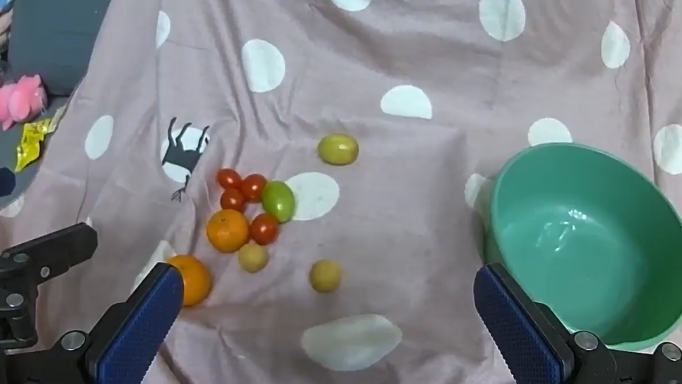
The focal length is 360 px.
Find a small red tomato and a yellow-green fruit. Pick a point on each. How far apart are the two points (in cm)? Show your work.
Small red tomato: pixel (262, 232), depth ≈ 32.4 cm
Yellow-green fruit: pixel (336, 149), depth ≈ 40.0 cm
Difference in the image plane ≈ 10.6 cm
Depth difference = 40.0 − 32.4 = 7.6 cm
Straight-line distance = √(difference in the image plane² + depth difference²) = √(10.6² + 7.6²) = 13.0 cm
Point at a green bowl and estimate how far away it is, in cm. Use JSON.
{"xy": [589, 237], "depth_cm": 28.8}
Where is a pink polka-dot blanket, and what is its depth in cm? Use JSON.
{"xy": [458, 13], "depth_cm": 39.9}
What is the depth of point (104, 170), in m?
0.422
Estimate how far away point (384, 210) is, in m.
0.354
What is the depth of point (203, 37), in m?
0.444
